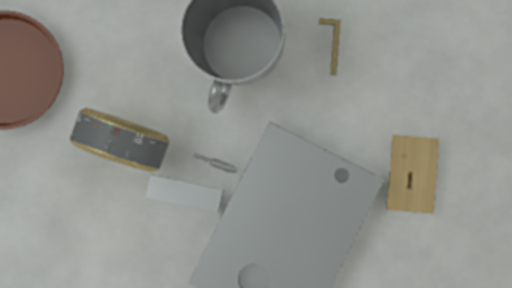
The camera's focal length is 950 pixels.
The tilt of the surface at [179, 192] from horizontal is 1°.
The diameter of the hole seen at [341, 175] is 1.4 centimetres.
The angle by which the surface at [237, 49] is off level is 0°.
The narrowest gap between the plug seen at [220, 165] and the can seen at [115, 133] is 3.0 centimetres.
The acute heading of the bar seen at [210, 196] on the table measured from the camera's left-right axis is 12°.
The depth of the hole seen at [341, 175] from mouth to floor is 1.8 centimetres.
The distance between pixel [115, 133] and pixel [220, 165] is 11.6 centimetres.
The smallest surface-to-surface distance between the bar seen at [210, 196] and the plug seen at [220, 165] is 1.7 centimetres.
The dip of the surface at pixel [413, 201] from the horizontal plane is 0°.
